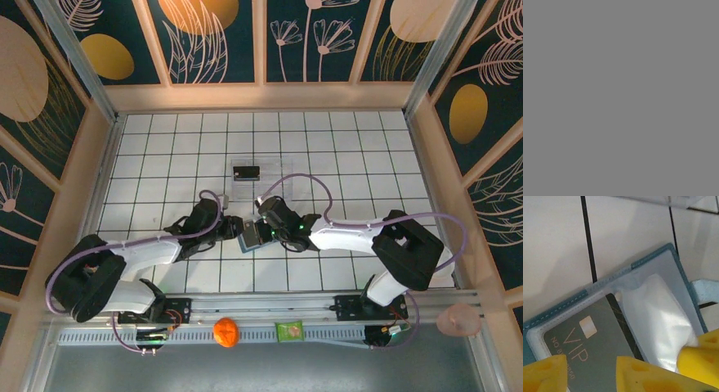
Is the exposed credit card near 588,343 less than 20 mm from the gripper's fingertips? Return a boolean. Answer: false
